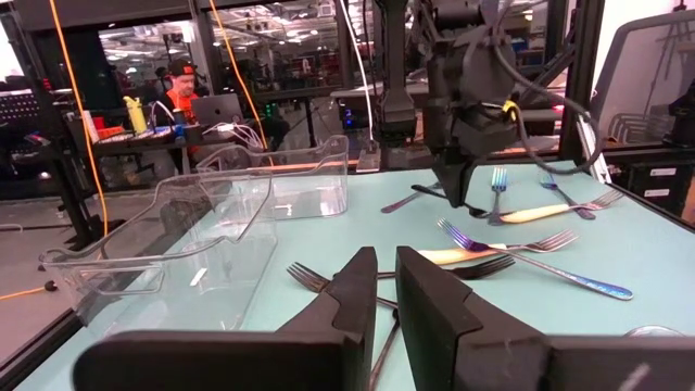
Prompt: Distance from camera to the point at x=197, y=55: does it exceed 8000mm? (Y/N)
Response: N

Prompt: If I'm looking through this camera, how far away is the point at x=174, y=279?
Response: It's roughly 306mm from the lens.

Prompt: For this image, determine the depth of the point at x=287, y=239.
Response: About 539mm from the camera.

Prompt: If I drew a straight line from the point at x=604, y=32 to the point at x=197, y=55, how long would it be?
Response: About 3553mm, straight-line.

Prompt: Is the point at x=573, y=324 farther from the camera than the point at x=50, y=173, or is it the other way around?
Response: Looks like the point at x=50, y=173.

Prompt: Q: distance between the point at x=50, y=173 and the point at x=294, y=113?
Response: About 2021mm.

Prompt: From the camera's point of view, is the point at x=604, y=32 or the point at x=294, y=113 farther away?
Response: The point at x=294, y=113 is the farther one.

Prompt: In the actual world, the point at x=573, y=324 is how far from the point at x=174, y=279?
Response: About 362mm.

